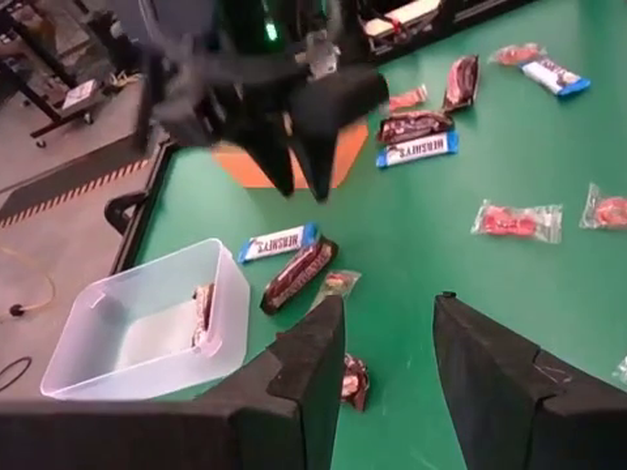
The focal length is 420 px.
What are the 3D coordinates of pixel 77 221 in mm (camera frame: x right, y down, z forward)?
(-1459, -84, 2758)

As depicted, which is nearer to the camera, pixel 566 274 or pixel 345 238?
pixel 566 274

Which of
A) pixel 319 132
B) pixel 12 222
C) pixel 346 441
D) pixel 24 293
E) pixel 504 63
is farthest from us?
pixel 12 222

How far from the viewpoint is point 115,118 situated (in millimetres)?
3681

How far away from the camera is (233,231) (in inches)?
21.38

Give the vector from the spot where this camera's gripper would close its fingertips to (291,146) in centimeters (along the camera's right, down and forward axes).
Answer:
(-3.5, -8.5, 20.9)

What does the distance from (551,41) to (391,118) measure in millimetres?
229

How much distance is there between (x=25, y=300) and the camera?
2425 millimetres

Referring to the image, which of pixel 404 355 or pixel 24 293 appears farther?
pixel 24 293

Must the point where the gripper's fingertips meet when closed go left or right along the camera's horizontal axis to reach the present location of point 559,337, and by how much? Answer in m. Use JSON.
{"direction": "right", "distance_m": 0.158}

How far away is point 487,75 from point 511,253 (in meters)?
0.282

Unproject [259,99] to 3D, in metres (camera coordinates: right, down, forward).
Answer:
(-0.037, -0.094, 0.301)

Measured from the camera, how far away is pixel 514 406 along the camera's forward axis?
62 millimetres

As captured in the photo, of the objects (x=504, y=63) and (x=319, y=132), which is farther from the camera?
(x=504, y=63)

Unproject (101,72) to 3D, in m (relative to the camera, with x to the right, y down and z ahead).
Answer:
(-2.024, -1.559, 4.239)

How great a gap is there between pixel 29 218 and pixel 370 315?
3415 mm

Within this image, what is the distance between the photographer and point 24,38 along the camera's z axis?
3.792 m

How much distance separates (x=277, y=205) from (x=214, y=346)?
0.219 meters

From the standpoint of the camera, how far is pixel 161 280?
475 millimetres

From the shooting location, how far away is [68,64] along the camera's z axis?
14.813 ft

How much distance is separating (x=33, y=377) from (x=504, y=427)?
236.7cm

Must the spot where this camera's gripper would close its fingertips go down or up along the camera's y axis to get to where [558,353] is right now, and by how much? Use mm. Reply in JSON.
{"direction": "down", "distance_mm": 64}

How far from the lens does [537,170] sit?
391mm

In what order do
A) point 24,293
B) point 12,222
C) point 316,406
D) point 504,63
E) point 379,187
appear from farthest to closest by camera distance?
point 12,222 > point 24,293 > point 504,63 > point 379,187 > point 316,406

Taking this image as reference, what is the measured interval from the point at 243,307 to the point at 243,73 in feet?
0.785

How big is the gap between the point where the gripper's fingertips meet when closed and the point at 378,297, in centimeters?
28.1

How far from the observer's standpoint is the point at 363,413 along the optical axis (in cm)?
32.2
